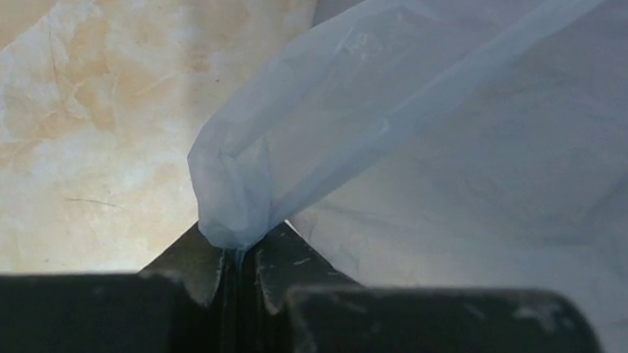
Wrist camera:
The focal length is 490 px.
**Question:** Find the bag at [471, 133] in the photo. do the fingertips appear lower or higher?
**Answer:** Lower.

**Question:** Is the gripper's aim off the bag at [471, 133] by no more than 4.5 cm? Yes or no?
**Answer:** No.

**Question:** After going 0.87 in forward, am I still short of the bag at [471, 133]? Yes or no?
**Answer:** Yes.

